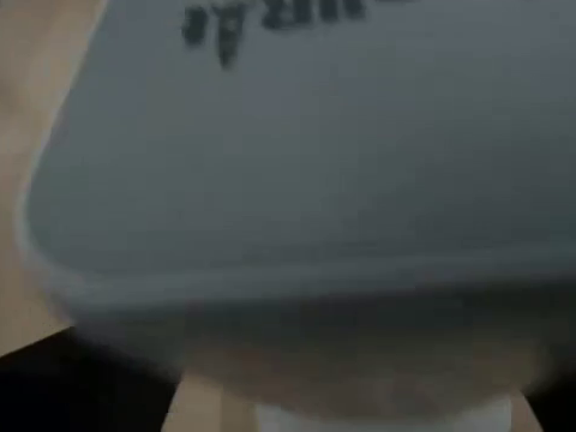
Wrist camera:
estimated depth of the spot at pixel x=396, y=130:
2 inches
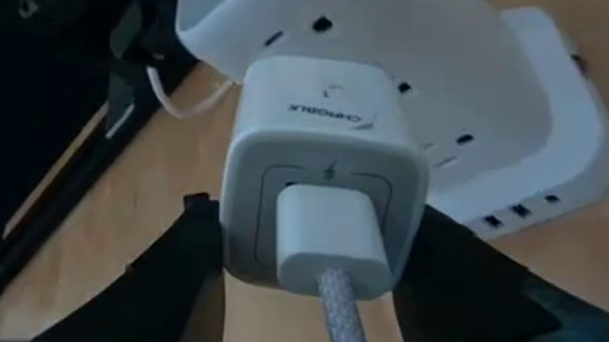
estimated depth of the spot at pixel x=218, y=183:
17 inches
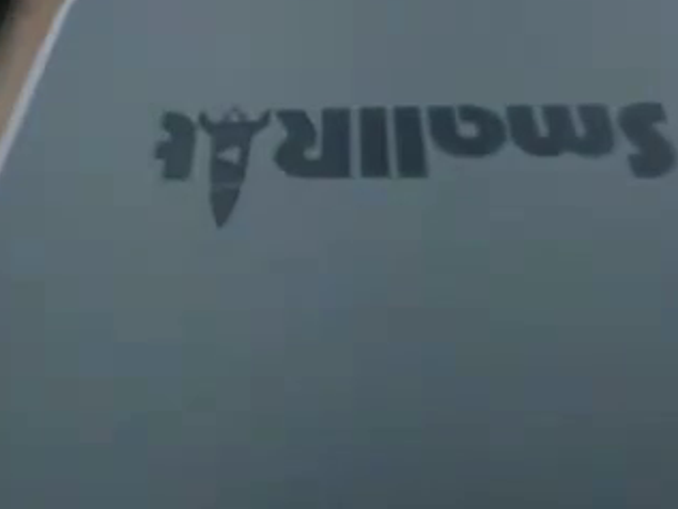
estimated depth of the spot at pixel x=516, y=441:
2 inches
